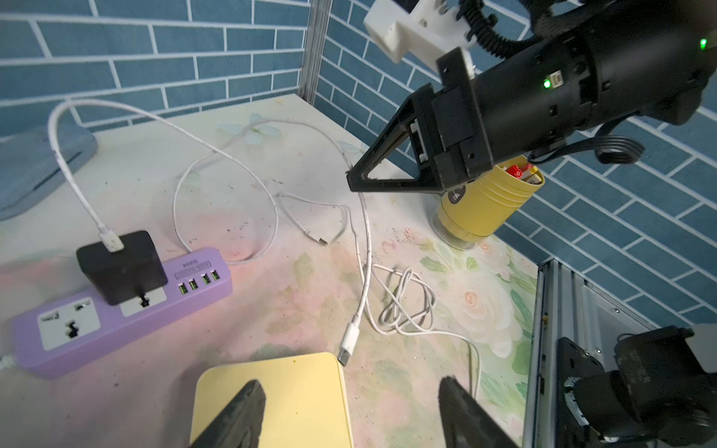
Which side of the fingers is the purple power strip on, and how far over (cm)? Use signs: + is right.
-19.8
How far must I push the gripper forward so the fingertips line up with the black adapter (cm)?
11.0
How far must the arm move sideways so the gripper is aligned with the black adapter (cm)? Positive means right.
-18.5
How much farther forward along the gripper's axis is the purple power strip than the fingertips (cm)?
9.9
